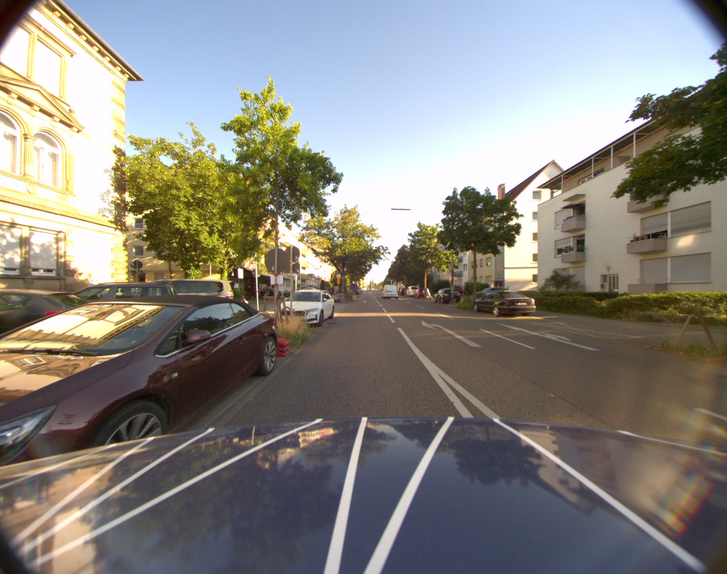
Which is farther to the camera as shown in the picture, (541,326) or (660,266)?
(660,266)

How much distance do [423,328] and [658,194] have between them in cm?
724

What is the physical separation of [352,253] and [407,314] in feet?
72.4

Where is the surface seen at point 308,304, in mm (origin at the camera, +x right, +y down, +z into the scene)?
(-2298, 578, 10343)

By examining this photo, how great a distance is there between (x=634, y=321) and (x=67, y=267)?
2456 centimetres

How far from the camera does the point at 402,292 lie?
5485cm

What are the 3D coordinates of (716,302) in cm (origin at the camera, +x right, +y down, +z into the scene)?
(1576, 56, 1145)

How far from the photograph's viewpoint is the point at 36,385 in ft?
5.98

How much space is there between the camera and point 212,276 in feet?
83.2

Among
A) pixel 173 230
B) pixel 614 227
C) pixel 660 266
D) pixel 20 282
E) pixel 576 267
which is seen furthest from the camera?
pixel 576 267

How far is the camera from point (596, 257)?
817 inches

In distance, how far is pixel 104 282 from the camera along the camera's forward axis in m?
12.5

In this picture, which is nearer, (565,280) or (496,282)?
(565,280)

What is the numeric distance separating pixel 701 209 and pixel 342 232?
28.1 meters

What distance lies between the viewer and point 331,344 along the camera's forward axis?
7626 millimetres

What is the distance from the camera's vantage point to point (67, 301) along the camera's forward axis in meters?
6.87

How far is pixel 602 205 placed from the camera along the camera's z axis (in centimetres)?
2019

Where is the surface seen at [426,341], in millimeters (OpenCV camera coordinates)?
(1861, 1561, 7760)

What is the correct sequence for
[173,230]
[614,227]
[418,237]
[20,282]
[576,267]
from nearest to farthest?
[20,282] < [173,230] < [614,227] < [576,267] < [418,237]

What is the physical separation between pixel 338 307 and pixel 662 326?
57.3 feet

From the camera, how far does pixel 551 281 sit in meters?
23.7

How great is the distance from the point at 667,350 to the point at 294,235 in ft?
159

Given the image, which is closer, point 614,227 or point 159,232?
point 159,232
